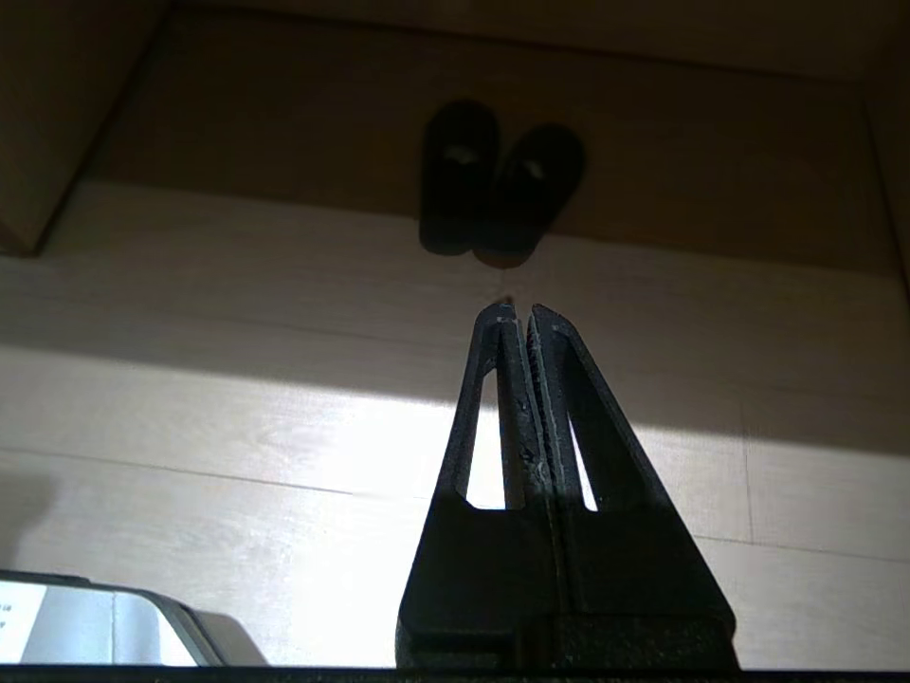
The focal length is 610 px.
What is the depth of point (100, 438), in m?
0.699
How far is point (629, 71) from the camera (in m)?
1.002
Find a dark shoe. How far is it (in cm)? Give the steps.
Location: (463, 129)
Opposite edges: (422, 174), (492, 181)
Size in the image = √((492 − 422)² + (181 − 174)²) = 70 px
Real size ≈ 10.0 cm
Distance from the camera = focal length × real size ÷ size in the image = 610 × 10.0 ÷ 70 = 87.1 cm
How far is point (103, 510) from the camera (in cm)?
66.4
